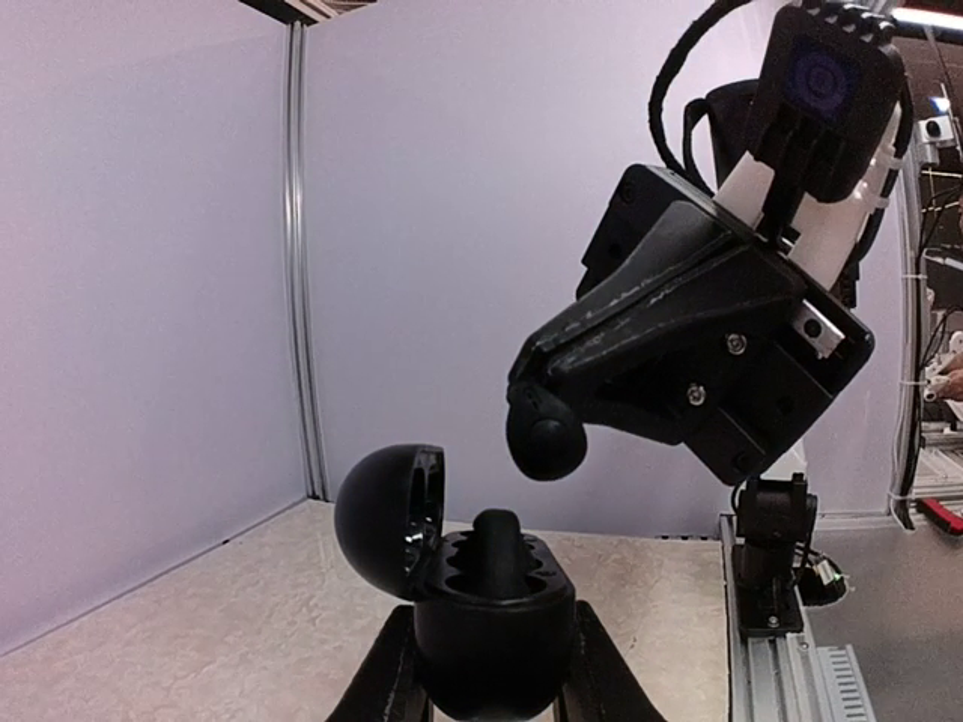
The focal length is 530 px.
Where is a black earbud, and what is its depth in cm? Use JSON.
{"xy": [543, 429], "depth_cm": 10.6}
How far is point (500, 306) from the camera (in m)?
0.83
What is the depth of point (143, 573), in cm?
61.6
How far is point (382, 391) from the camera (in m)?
0.93
